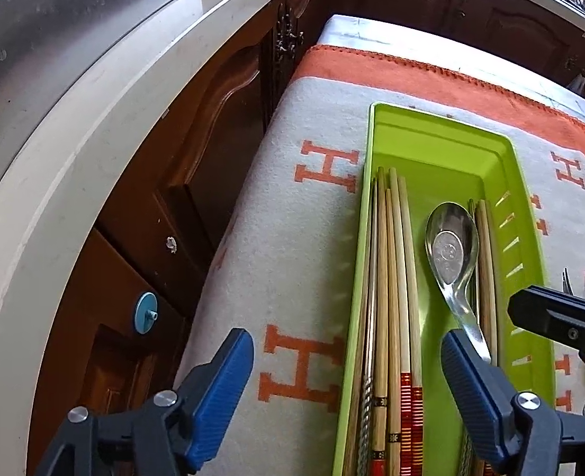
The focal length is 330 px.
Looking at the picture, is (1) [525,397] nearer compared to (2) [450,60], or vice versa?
(1) [525,397]

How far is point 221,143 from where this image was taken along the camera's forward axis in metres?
0.359

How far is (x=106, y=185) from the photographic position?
0.154 metres

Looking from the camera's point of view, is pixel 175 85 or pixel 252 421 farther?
pixel 175 85

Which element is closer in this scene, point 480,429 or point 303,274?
point 480,429

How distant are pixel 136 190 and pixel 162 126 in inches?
2.01

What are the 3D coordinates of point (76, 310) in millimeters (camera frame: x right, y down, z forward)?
(-138, 43, 168)

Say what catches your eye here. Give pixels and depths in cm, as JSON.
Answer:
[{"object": "long lime-green plastic tray", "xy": [529, 231], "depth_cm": 16.8}]

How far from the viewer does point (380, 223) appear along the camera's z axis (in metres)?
0.211

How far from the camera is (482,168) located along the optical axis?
0.768 ft

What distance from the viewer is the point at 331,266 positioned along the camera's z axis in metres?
0.203

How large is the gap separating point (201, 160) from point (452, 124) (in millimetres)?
240

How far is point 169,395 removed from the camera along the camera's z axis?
7.9cm

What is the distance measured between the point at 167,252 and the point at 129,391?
13.4cm

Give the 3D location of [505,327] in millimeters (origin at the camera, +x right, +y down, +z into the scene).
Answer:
(135, 57, 171)

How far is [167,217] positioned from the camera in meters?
0.277

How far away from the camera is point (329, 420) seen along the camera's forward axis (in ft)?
0.516

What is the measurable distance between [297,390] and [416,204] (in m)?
0.153
